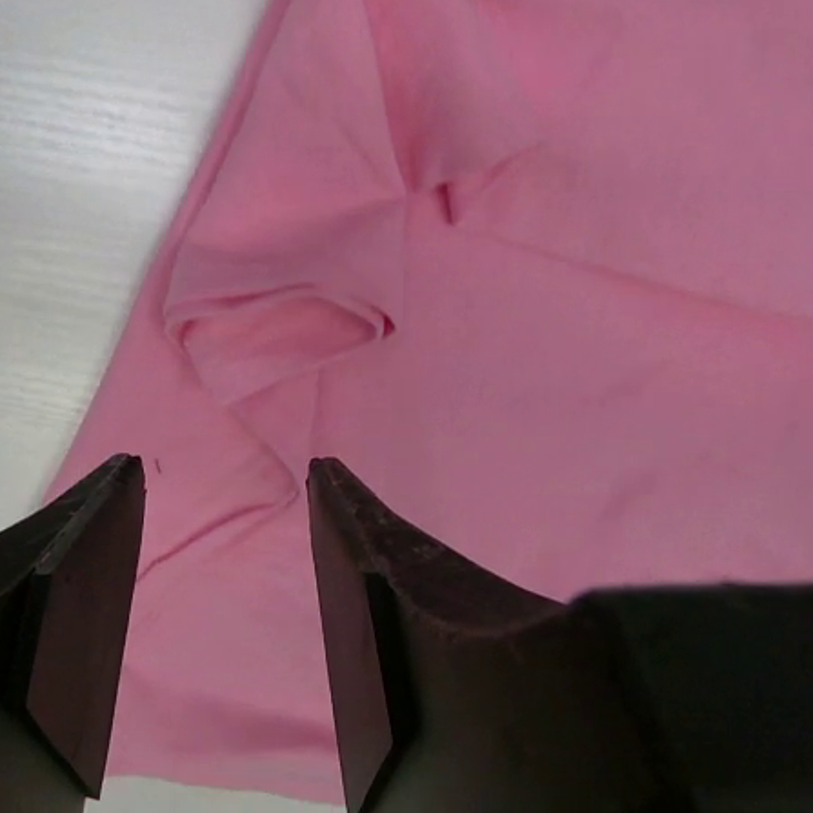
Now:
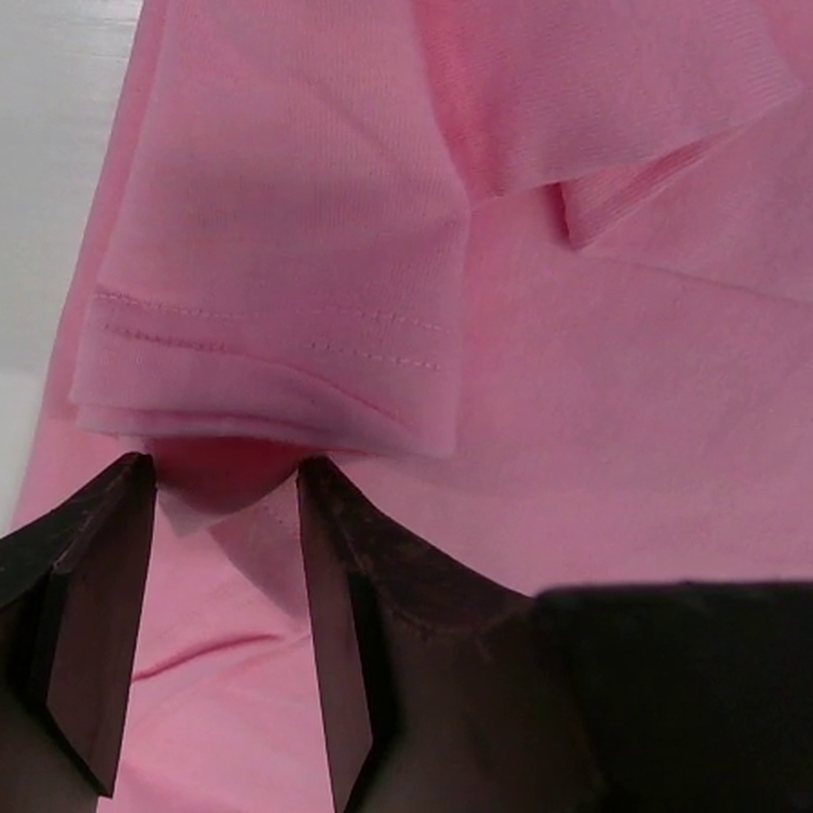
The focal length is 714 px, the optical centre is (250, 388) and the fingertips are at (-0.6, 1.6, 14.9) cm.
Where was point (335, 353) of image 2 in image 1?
[330, 284]
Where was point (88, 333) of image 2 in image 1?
[182, 263]
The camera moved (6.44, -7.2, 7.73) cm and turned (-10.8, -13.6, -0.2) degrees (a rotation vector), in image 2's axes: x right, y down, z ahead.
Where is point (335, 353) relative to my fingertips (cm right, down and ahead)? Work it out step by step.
Match in image 1: (330, 284)
Lens distortion: small
Corrected for the turn = (330, 284) rotated by (10.8, 13.6, 0.2) degrees = (520, 130)
Shift in y = 130 − 353 = -223 px
Pixels from centre = 130 − 388 = -258 px
Depth = (focal length × move down − pixels from centre × move ahead) ÷ shift = (714 × (-7.2) − (-258) × 7.73) ÷ (-223) = (-5140.8 − (-1994.34)) ÷ (-223) = -3146.46 ÷ (-223) = 14.1 cm
Right of the camera = (x − centre x) × depth ÷ focal length = (335 − 250) × 14.1 ÷ 714 = 1.7 cm
Down from the camera = (y − centre y) × depth ÷ focal length = (353 − 388) × 14.1 ÷ 714 = -0.7 cm
Offset = (right, down, depth) − fingertips = (1.7, -0.7, 14.1) − (-0.6, 1.6, 14.9) = (2.3, -2.3, -0.8) cm
Would closing now pinch that exact spot? no
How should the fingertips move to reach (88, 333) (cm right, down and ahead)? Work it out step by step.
Match in image 1: (182, 263)
Lens distortion: small
Corrected for the turn = (182, 263) rotated by (10.8, 13.6, 0.2) degrees = (355, 116)
Shift in x = 355 − 88 = 267 px
Pixels from centre = 355 − 250 = 105 px
Depth = (focal length × move right − pixels from centre × move ahead) ÷ shift = (714 × 6.44 − 105 × 7.73) ÷ 267 = (4598.16 − 811.65) ÷ 267 = 3786.51 ÷ 267 = 14.2 cm
Right of the camera = (x − centre x) × depth ÷ focal length = (88 − 250) × 14.2 ÷ 714 = -3.2 cm
Down from the camera = (y − centre y) × depth ÷ focal length = (333 − 388) × 14.2 ÷ 714 = -1.1 cm
Offset = (right, down, depth) − fingertips = (-3.2, -1.1, 14.2) − (-0.6, 1.6, 14.9) = (-2.6, -2.7, -0.7) cm
Would closing now pinch that exact spot? no
